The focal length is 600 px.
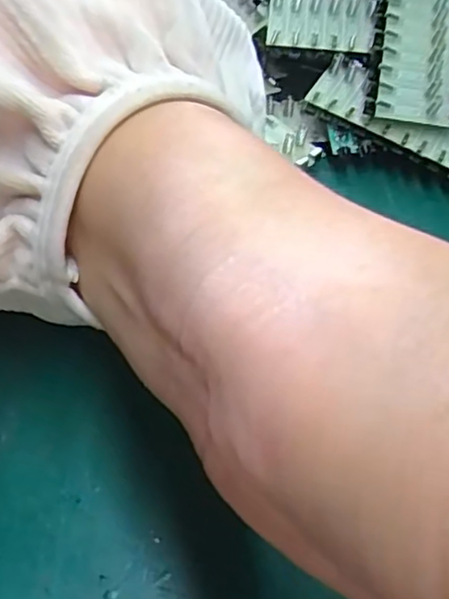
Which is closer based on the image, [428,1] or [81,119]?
[81,119]

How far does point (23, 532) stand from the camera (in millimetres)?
164

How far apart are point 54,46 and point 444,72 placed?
0.173 meters

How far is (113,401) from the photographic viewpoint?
18.8 centimetres

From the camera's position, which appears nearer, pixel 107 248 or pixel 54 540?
pixel 107 248

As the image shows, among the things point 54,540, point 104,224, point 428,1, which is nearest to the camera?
point 104,224

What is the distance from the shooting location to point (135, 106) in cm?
13.2

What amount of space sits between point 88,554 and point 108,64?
0.127 metres

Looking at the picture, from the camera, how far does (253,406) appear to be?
0.274 ft

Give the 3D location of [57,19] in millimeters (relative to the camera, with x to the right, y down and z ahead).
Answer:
(-39, -65, 141)

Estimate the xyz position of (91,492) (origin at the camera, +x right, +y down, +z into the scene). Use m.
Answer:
(-0.039, 0.057, 0.172)

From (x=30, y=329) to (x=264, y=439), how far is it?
0.455ft

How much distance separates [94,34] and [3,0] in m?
0.028

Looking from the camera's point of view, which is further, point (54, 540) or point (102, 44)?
point (54, 540)

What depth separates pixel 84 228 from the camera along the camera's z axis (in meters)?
0.141

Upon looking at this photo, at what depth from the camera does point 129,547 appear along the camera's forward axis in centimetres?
16.3

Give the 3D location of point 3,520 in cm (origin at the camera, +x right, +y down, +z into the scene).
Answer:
(-6.4, 6.4, 16.7)

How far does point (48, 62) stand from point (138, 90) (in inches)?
1.08

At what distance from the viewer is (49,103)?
139mm

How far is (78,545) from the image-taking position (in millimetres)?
162

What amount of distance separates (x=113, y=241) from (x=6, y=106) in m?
0.044

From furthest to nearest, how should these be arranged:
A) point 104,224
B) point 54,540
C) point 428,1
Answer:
point 428,1, point 54,540, point 104,224

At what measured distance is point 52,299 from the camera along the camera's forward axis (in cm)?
15.5
